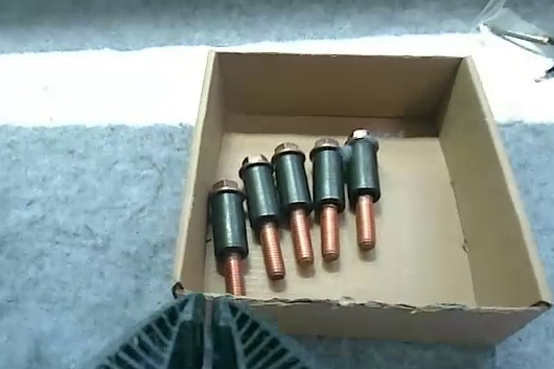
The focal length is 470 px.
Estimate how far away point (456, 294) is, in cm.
23.9
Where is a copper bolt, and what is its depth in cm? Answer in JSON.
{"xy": [366, 229], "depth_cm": 25.1}
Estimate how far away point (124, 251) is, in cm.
25.9
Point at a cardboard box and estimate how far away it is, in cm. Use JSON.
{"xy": [452, 273], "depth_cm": 24.6}
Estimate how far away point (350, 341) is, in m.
0.230
